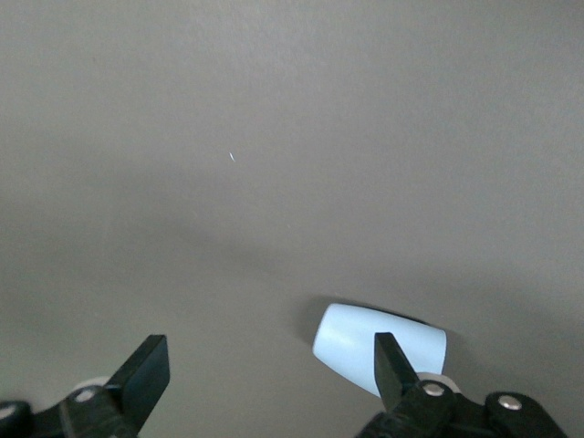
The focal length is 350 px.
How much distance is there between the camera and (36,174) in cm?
43.6

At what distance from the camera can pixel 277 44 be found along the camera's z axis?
333 millimetres

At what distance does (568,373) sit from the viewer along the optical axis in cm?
32.2

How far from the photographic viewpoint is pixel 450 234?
32.6cm

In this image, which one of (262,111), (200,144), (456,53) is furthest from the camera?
(200,144)

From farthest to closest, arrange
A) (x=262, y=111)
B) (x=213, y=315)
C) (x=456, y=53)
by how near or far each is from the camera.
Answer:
1. (x=213, y=315)
2. (x=262, y=111)
3. (x=456, y=53)

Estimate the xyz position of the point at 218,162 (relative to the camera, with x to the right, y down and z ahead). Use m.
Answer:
(-0.080, -0.063, 0.371)

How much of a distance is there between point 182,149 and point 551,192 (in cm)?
35.2

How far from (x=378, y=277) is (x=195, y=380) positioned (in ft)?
0.86

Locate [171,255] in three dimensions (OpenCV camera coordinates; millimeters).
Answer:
(-143, 37, 407)

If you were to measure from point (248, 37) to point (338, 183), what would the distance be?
6.52 inches

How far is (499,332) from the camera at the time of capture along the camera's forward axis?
330mm

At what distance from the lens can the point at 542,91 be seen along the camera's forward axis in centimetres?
28.7

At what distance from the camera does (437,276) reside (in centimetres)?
33.6

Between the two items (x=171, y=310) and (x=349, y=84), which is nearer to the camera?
(x=349, y=84)

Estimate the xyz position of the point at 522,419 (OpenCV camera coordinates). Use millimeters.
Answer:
(59, 51, 90)

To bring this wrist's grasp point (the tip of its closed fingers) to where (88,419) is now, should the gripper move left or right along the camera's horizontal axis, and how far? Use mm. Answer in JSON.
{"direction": "left", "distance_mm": 44}

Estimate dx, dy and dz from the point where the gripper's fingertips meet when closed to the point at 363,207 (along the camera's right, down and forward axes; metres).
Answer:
(0.077, -0.077, 0.177)

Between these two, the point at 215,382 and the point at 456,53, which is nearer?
the point at 456,53

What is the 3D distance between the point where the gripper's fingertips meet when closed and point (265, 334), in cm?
24.1

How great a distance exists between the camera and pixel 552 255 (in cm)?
30.7

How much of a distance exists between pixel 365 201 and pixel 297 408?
0.25 m

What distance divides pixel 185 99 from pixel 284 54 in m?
0.11

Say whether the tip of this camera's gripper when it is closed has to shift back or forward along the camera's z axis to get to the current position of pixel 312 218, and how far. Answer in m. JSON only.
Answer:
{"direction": "forward", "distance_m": 0.192}

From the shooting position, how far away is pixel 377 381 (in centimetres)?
14.6

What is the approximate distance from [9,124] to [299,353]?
447mm

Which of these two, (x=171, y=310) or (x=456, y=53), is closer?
(x=456, y=53)
